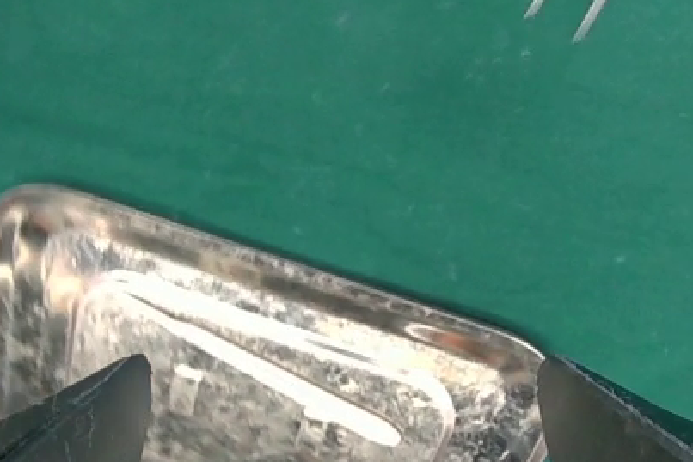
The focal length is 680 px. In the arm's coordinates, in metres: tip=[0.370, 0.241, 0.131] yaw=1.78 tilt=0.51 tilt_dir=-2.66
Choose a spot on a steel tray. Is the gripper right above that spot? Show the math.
Steel tray: pixel (344, 447)
Where the gripper would land: (392, 221)
Offset right in the image ≈ -0.019 m
Offset up in the image ≈ -0.107 m
Image right, in the arm's axes = (cos(yaw), sin(yaw)) = (cos(1.78), sin(1.78)) = (-0.208, 0.978)
Image up, in the arm's axes = (-sin(yaw), cos(yaw)) = (-0.978, -0.208)
Move = offset right * image right + offset up * image up = -0.019 * (-0.208, 0.978) + (-0.107) * (-0.978, -0.208) = (0.109, 0.004) m
New position = tip + move = (0.370, 0.241) + (0.109, 0.004) = (0.479, 0.245) m
Length of the move = sqrt(0.109^2 + 0.004^2) = 0.109 m
Lined up (within 0.02 m)? 0.109 >= 0.02, so no
